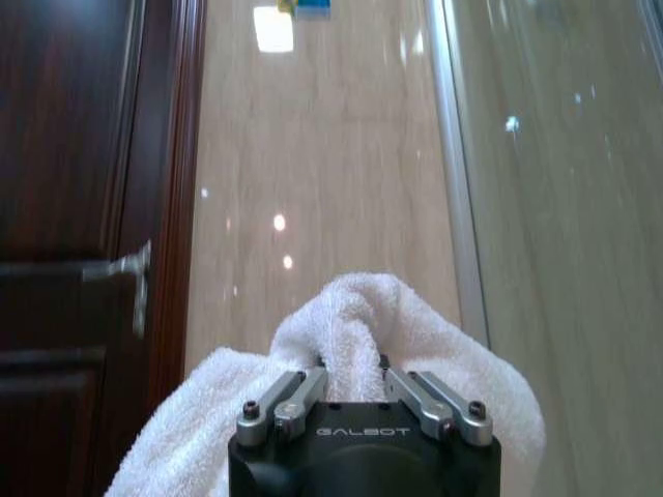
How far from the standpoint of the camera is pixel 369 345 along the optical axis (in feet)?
0.594

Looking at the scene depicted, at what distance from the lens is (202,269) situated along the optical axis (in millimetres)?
776

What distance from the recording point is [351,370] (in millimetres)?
174

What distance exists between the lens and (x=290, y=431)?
0.404 feet
